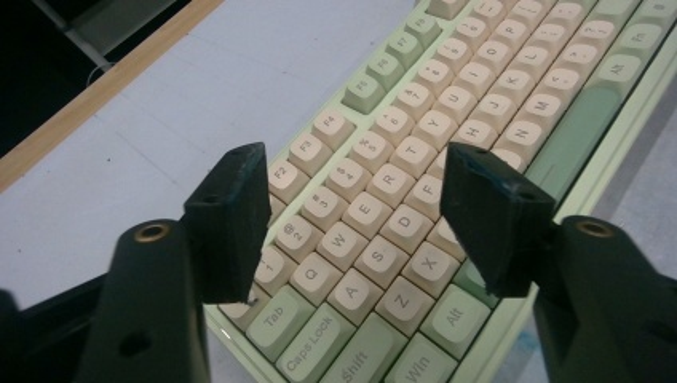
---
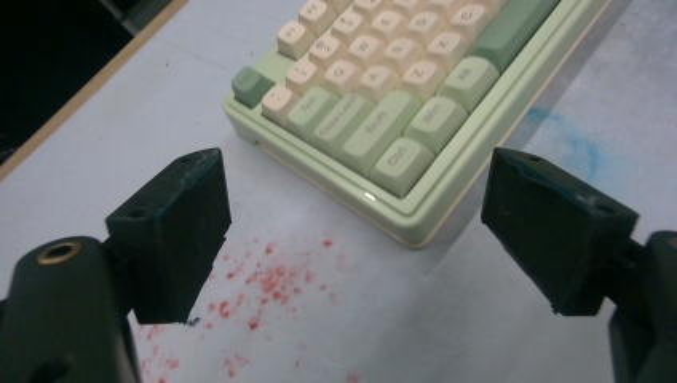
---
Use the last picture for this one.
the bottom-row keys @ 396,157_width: 1.7 cm
